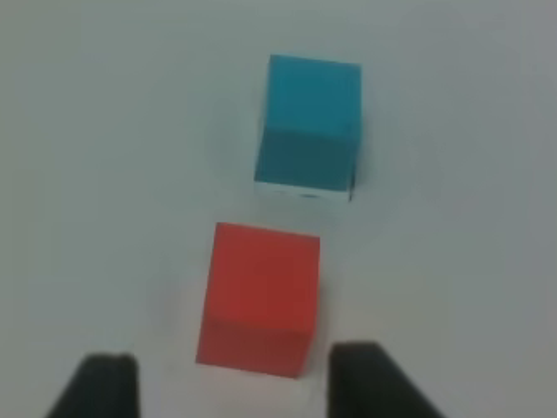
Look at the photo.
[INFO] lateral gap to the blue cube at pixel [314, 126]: right: 49 millimeters
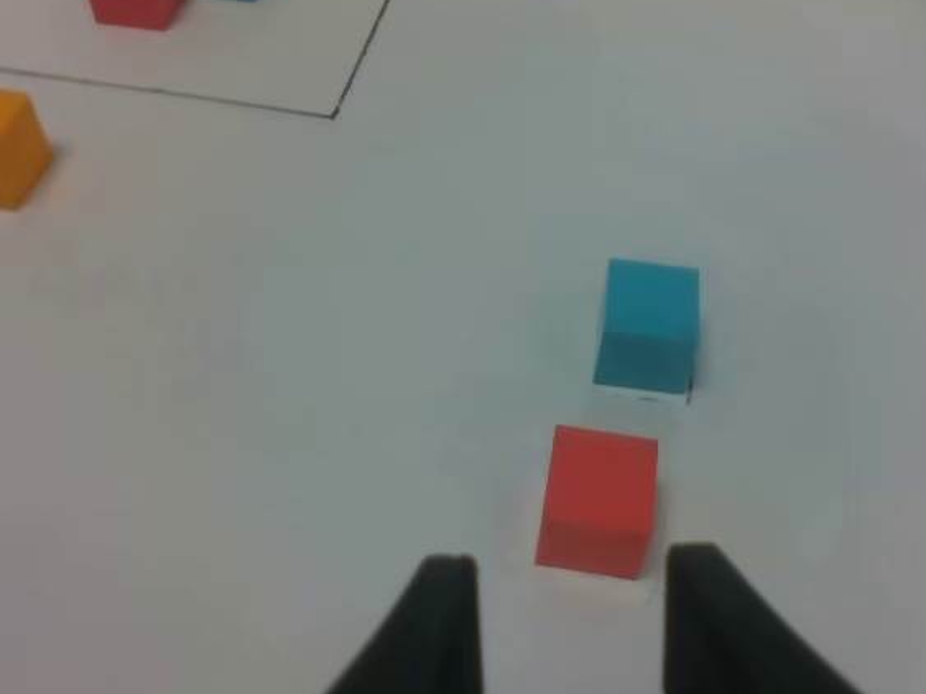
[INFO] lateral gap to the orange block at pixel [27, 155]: left: 235 millimeters
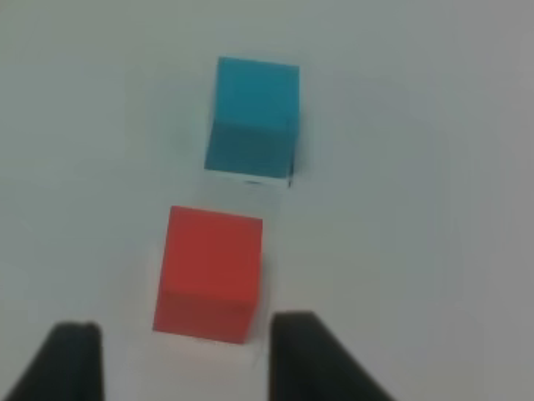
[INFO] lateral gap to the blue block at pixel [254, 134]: right: 48 millimeters
